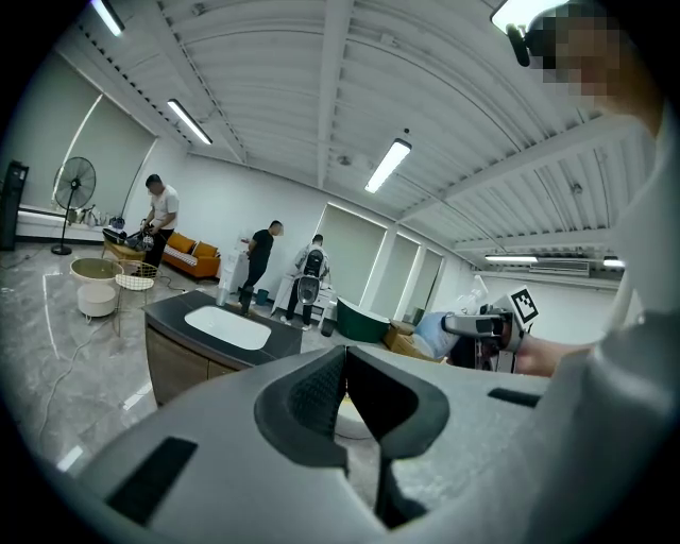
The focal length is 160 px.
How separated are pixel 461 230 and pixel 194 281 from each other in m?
5.463

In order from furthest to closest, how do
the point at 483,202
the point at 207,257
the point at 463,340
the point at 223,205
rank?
the point at 223,205
the point at 207,257
the point at 483,202
the point at 463,340

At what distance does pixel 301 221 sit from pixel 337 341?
2502 mm

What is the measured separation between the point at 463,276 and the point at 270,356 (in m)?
5.125

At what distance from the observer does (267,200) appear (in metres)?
3.150

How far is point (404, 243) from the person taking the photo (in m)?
3.763

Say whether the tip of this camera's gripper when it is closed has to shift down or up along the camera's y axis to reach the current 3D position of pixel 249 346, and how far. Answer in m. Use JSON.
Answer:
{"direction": "down", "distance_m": 0.309}

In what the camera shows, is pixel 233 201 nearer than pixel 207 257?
No

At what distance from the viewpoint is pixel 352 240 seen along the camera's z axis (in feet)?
11.680

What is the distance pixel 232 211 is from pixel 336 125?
2.787 m

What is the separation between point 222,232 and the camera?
2996 millimetres

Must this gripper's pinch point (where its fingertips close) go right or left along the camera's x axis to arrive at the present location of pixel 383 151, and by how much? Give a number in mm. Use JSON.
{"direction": "right", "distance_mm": 526}

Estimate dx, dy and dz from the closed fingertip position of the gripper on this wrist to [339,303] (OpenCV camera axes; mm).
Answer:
(-59, 610, 2946)

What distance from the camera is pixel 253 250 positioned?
2.535m

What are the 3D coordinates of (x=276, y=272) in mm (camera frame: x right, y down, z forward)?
(-1375, 74, 3247)

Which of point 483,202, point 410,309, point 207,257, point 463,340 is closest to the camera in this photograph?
point 463,340

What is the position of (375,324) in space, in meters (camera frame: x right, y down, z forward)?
(0.655, 1.090, 3.016)

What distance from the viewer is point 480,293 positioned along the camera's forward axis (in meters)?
0.235

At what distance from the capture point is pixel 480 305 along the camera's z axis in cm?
23.4

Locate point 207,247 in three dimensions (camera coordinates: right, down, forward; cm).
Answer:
(-283.6, -46.5, 280.3)

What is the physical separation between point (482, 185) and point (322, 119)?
6.333ft

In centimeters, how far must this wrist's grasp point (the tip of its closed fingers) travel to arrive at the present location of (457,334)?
18.0

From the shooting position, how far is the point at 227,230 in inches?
118.88

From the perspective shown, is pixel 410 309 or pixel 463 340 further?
pixel 410 309

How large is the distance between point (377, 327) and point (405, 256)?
185.4 centimetres

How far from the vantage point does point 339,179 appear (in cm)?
290.1

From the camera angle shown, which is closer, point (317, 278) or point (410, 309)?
point (317, 278)
